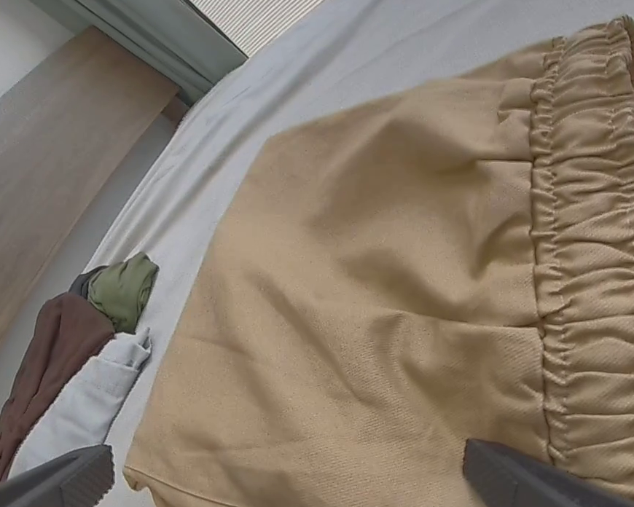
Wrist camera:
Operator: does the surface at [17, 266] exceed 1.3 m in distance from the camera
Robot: no
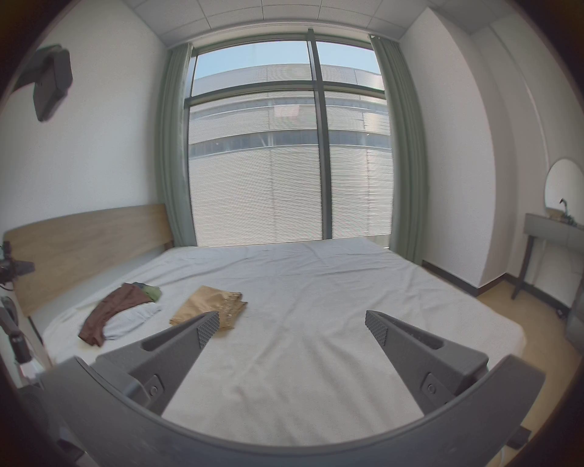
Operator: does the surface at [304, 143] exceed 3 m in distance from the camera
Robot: no
